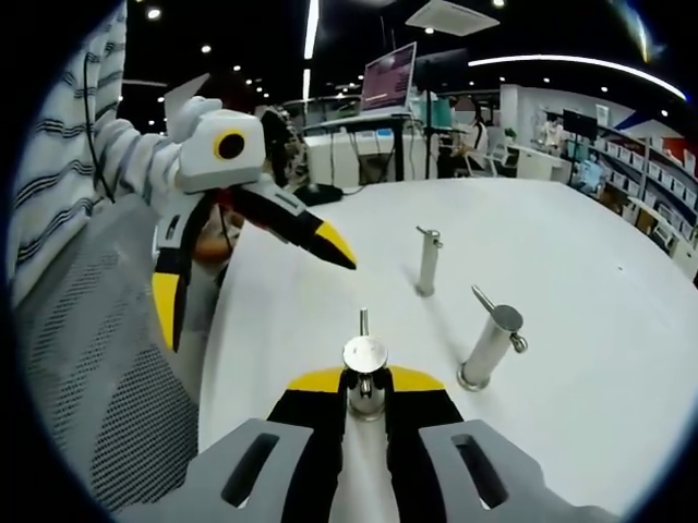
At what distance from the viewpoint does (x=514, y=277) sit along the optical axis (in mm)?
221

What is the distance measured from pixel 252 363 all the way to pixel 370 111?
0.838m

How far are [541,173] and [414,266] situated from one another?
3325mm

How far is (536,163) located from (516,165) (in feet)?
1.315

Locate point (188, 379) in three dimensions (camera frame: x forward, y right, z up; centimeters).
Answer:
(14.4, -15.3, -10.2)

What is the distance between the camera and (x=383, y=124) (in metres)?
0.589

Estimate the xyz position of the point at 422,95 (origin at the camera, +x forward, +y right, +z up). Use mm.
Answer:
(1457, 512, 1396)

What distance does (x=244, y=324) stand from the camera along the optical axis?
193 mm

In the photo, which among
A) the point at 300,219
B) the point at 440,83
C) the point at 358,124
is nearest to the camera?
the point at 300,219

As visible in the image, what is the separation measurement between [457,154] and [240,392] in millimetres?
2385

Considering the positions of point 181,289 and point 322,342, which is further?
point 322,342

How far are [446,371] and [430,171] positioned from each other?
2.138 metres

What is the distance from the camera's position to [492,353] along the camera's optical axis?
106 millimetres

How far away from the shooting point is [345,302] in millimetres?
212

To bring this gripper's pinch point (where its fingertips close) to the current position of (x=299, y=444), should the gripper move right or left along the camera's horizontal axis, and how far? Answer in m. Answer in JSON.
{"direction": "left", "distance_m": 0.021}

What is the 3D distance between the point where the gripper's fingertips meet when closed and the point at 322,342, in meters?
0.060

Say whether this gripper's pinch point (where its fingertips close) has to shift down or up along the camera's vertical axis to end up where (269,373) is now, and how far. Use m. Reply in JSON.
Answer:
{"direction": "down", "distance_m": 0.019}

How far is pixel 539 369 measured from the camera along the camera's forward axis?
126mm

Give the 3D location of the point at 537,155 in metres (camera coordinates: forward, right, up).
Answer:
(2.116, 2.347, 1.468)

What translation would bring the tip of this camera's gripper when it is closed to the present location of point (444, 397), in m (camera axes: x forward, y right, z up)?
(-0.050, 0.029, 0.010)

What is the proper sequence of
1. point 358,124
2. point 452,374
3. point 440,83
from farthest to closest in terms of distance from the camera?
point 440,83, point 358,124, point 452,374

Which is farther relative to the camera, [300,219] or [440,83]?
[440,83]

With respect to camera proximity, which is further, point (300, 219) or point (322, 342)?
point (300, 219)

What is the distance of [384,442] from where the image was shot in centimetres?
10.7

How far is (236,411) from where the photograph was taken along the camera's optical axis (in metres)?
0.122

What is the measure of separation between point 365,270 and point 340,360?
0.370ft

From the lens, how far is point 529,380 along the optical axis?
0.122 meters
